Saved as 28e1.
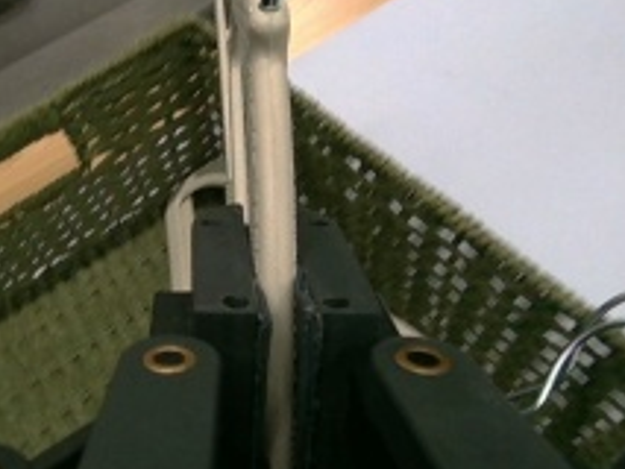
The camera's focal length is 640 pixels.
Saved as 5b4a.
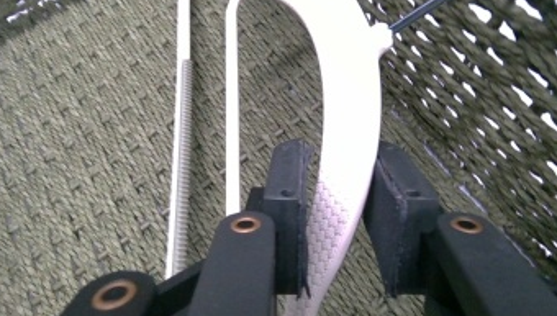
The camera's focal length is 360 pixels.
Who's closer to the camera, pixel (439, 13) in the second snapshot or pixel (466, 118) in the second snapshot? pixel (439, 13) in the second snapshot
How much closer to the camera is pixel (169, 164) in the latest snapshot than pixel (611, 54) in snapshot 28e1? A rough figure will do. 11 inches
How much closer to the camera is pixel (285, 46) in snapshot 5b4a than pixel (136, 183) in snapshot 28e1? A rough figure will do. 6 inches
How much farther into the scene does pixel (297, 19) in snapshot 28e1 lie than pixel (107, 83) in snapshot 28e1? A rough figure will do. approximately 10 inches
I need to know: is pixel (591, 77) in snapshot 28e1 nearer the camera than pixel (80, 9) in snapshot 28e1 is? yep
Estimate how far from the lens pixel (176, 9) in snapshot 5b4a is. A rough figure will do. approximately 10 inches
